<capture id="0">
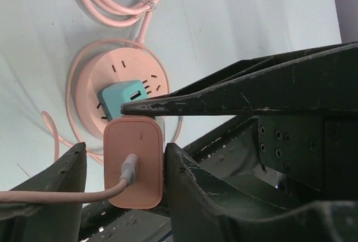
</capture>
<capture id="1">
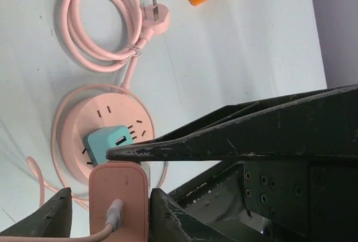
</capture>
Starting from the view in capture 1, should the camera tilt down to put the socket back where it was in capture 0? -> yes
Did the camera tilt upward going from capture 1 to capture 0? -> no
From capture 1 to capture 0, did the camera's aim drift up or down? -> down
